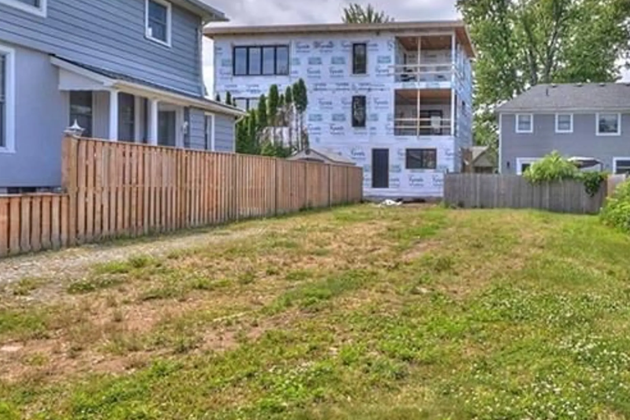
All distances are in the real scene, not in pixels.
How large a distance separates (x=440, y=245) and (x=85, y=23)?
9429 mm

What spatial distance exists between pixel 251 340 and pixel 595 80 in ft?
117

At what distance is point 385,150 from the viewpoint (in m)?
26.4

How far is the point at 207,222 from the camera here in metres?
12.9

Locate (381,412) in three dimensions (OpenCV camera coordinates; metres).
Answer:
(0.40, 1.15, 3.14)

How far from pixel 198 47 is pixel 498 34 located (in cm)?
2489

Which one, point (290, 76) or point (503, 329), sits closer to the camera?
point (503, 329)

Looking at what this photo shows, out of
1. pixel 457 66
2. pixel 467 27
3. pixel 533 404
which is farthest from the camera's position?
pixel 467 27

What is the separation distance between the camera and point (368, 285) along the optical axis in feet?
21.0

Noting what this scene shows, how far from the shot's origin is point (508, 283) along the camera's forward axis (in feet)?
20.8

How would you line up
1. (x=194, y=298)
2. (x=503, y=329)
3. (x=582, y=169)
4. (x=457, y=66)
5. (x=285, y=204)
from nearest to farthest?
(x=503, y=329) < (x=194, y=298) < (x=285, y=204) < (x=582, y=169) < (x=457, y=66)

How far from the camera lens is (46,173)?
12813 mm

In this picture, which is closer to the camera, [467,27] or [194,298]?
[194,298]

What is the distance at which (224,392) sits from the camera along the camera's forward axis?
3.56 meters

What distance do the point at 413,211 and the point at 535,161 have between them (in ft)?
33.4

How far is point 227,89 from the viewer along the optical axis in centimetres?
2872

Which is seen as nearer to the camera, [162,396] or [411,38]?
[162,396]

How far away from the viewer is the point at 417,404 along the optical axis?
321 centimetres

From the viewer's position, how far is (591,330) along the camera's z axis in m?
4.45

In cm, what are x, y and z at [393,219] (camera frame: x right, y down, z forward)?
(221, 27, 1491)

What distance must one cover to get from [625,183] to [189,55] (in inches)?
561

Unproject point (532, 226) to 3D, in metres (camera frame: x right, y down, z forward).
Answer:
(5.62, 0.44, 13.29)

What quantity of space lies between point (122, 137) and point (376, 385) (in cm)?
1200
